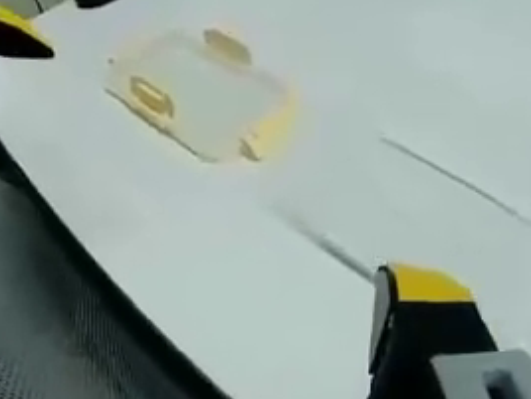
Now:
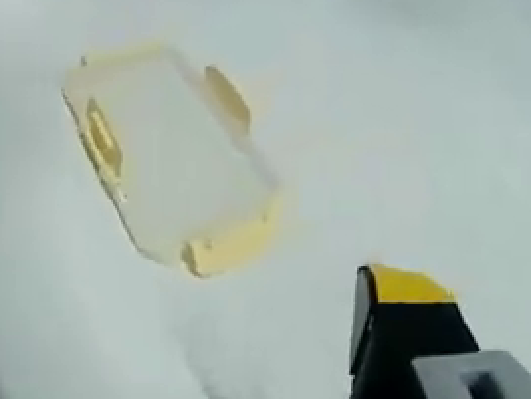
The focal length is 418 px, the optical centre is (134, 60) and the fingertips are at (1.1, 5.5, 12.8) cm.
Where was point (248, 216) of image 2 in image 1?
[271, 109]
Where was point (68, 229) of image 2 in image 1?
[148, 166]
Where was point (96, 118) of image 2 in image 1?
[142, 87]
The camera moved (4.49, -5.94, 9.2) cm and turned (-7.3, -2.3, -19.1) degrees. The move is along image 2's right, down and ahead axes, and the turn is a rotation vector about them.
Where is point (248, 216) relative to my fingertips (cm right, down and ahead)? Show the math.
In image 1: (271, 109)
Lens distortion: large, but it has little effect on this depth
Corrected for the turn = (271, 109) rotated by (7.3, 2.3, 19.1) degrees = (273, 102)
Shift in y = 102 - 216 = -114 px
Pixels from centre = 102 - 60 = 42 px
Depth = (focal length × move down - pixels from centre × move ahead) / shift = (418 × (-5.94) - 42 × 9.2) / (-114) = (-2482.92 - 386.4) / (-114) = -2869.32 / (-114) = 25.2 cm
Right of the camera ≈ 7.4 cm
Down from the camera ≈ 10.2 cm
Offset = (right, down, depth) - fingertips = (7.4, 10.2, 25.2) - (1.1, 5.5, 12.8) = (6.3, 4.7, 12.4) cm
Between the fingers? no
